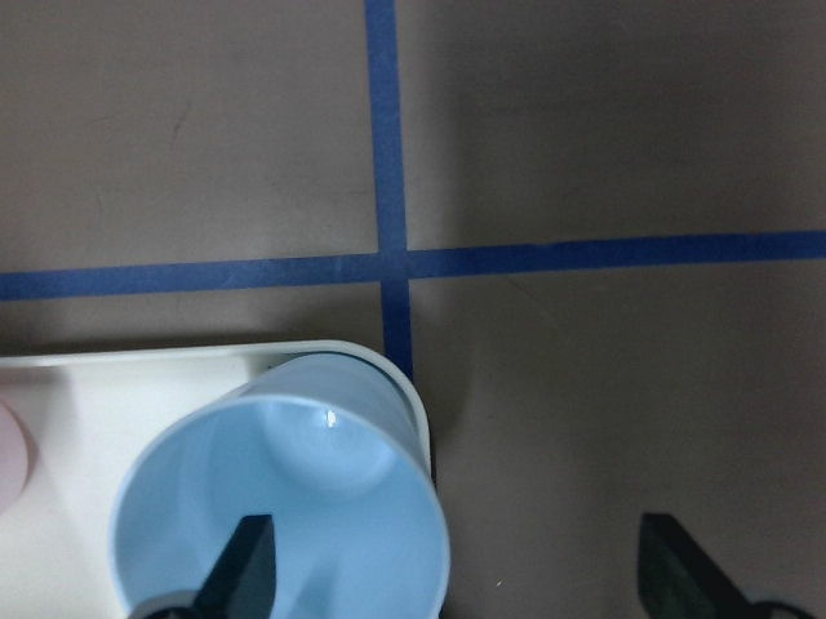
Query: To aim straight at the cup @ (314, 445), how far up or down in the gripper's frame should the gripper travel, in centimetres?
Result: Up 0.2 centimeters.
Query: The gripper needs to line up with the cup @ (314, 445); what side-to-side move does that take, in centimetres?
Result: Left 5.0 centimeters.
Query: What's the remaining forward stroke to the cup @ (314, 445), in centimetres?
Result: Roughly 5.8 centimeters.
